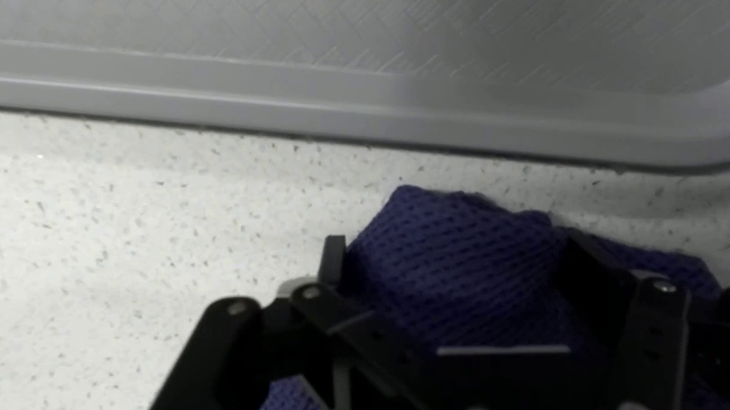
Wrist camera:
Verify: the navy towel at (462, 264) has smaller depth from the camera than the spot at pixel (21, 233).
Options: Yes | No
Yes
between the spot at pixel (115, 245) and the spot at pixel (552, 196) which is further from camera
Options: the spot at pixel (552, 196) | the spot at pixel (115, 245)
the spot at pixel (115, 245)
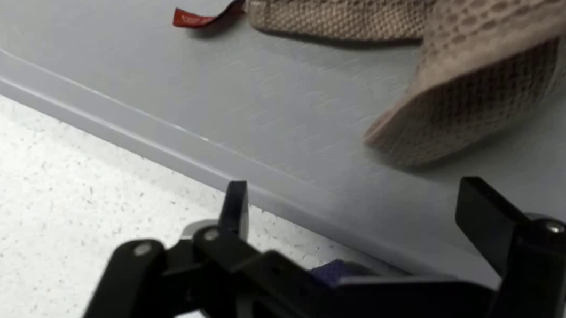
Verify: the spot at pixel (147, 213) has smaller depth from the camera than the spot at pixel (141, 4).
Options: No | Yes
No
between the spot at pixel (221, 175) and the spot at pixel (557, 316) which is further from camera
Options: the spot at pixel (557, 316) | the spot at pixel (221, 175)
the spot at pixel (221, 175)
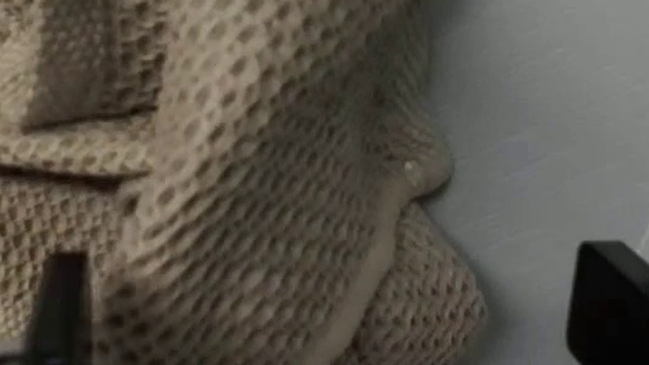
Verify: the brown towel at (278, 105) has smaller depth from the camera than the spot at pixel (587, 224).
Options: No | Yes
Yes
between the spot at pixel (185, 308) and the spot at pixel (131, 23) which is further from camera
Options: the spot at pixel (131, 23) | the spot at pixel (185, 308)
the spot at pixel (131, 23)
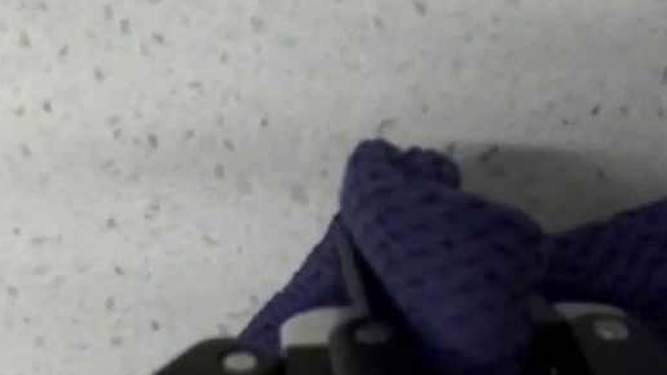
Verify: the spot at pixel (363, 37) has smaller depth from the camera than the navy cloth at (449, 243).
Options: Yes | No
No
